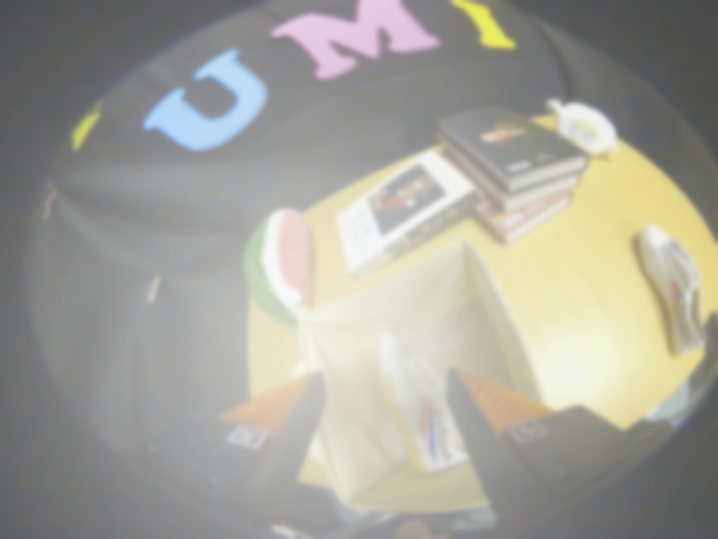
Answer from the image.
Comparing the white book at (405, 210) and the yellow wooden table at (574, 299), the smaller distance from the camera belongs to the yellow wooden table.
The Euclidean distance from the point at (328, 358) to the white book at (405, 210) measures 29.2 cm.
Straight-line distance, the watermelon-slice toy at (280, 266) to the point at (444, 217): 30.4 cm.
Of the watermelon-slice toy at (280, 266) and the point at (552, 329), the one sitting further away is the watermelon-slice toy at (280, 266).
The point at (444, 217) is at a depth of 36.7 cm.
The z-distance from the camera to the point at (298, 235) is 50.3 cm.
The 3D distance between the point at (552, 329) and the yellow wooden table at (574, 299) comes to 6.2 cm.
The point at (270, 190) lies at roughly 65.9 cm from the camera.
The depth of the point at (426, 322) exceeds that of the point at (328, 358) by 6.2 cm.
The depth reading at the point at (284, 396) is 10.9 cm.
